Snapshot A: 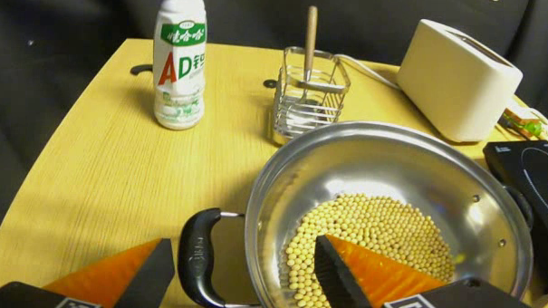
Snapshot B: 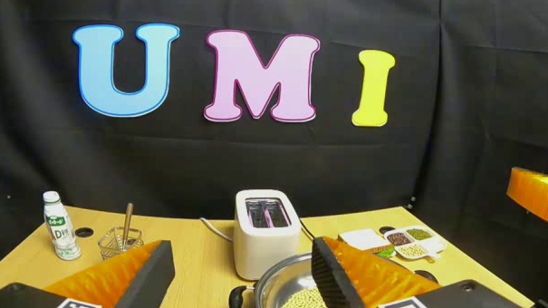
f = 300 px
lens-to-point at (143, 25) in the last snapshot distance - 73.4 cm
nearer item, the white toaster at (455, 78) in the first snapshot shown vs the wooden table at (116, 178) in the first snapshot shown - the wooden table
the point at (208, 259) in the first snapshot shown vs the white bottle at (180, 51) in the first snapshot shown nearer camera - the point at (208, 259) in the first snapshot shown
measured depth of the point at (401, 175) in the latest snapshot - 116.0 cm
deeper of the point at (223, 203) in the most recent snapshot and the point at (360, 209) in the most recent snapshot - the point at (360, 209) in the most recent snapshot
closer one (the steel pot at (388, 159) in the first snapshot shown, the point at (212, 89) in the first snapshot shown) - the steel pot at (388, 159) in the first snapshot shown
